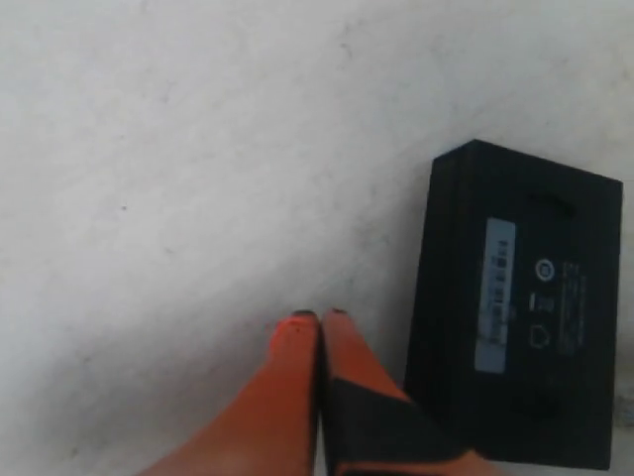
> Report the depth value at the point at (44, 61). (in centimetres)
Around 12.6 cm
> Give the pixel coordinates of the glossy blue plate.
I can't see the glossy blue plate here.
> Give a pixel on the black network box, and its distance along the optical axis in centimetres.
(514, 361), 12.5 cm
